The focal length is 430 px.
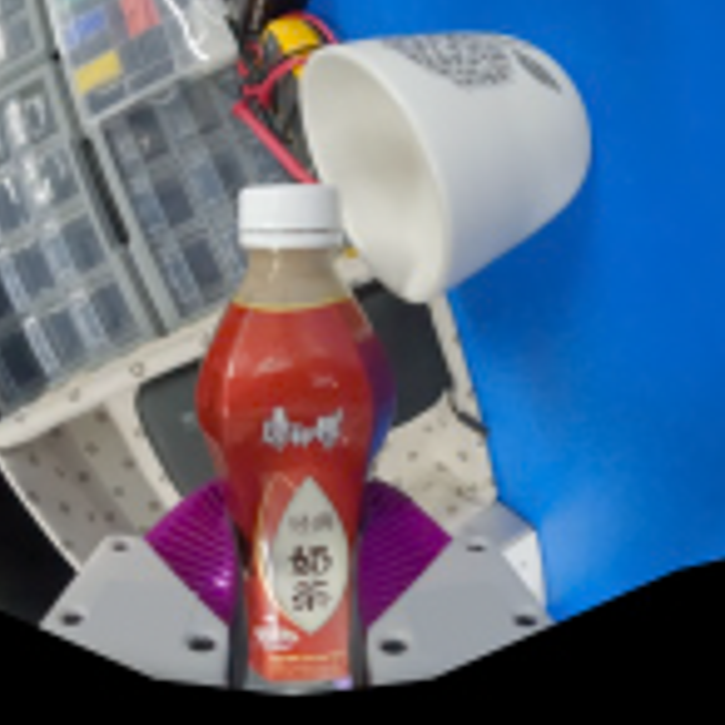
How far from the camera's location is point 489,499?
1.255 ft

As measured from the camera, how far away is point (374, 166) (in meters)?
0.15

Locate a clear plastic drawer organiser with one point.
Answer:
(27, 166)

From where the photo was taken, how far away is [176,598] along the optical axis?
74 millimetres

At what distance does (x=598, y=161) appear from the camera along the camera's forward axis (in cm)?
13.4

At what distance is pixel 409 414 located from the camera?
0.33 meters

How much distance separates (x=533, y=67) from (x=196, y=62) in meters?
0.24

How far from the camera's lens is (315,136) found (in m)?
0.14

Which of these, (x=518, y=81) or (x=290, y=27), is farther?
(x=290, y=27)

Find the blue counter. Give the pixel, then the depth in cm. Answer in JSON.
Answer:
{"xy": [657, 245], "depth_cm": 12.8}

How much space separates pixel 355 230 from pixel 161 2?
25.3 centimetres

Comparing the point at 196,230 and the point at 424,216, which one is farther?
the point at 196,230

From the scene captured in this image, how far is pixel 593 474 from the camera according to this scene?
230 mm

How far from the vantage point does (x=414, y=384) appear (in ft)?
1.05

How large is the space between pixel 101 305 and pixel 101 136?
0.468 ft

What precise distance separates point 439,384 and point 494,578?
25.0cm

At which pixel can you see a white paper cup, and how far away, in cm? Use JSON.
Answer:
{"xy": [449, 146], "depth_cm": 9.5}

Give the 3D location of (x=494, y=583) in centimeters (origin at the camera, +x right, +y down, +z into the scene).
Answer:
(3.1, 4.9, 8.4)

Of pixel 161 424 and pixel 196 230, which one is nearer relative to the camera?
pixel 161 424

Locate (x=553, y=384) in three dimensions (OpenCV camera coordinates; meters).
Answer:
(0.113, 0.016, 0.237)
